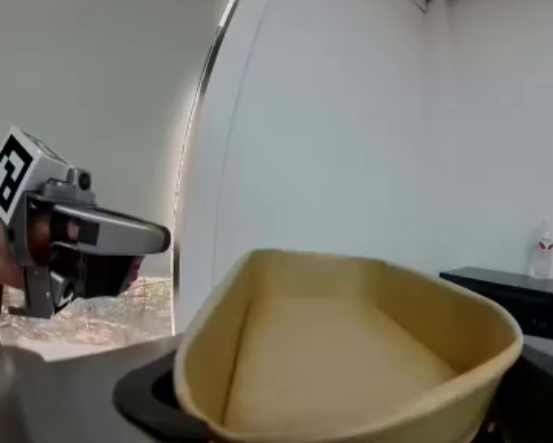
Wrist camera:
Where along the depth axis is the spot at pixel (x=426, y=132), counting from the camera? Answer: 38.9 in.
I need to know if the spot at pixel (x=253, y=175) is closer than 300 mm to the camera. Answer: Nope.
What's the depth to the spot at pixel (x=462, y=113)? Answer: 32.5 in.
